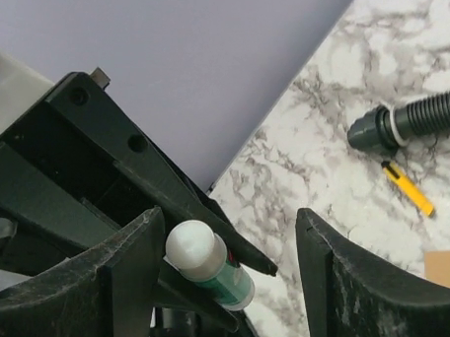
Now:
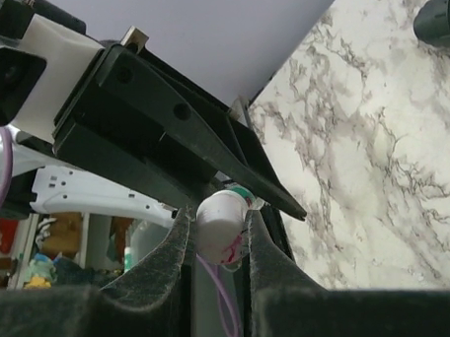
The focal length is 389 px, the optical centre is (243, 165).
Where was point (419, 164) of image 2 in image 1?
[374, 247]
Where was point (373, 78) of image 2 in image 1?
[315, 181]
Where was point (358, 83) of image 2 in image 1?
[302, 186]
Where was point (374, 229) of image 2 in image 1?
hidden
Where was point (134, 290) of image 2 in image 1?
on the gripper
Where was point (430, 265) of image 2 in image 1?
hidden
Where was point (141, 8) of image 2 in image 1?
hidden
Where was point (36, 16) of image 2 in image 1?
moved
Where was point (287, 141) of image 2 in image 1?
hidden
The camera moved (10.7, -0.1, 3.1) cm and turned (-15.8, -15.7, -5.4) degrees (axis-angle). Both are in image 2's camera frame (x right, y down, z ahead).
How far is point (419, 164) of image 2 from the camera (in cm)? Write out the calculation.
Same point in image 1: (374, 247)
Lens distortion: small
With the camera's turn undone = (374, 247) rotated by (15.8, 15.7, 5.4) degrees = (499, 161)
Shift in x = 499 - 419 = 80 px
Pixels from centre = 499 - 243 = 256 px
Depth = (focal length * move right - pixels from centre * move ahead) / shift = (389 * 10.7 - 256 * 3.1) / 80 = (4162.3 - 793.6) / 80 = 3368.7 / 80 = 42.1 cm
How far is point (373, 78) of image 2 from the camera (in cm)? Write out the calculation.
Same point in image 1: (315, 181)
Lens distortion: small
With the camera's turn undone = (315, 181) rotated by (15.8, 15.7, 5.4) degrees = (442, 81)
Shift in x = 442 - 373 = 69 px
Pixels from centre = 442 - 243 = 199 px
Depth = (focal length * move right - pixels from centre * move ahead) / shift = (389 * 10.7 - 199 * 3.1) / 69 = (4162.3 - 616.9) / 69 = 3545.4 / 69 = 51.4 cm
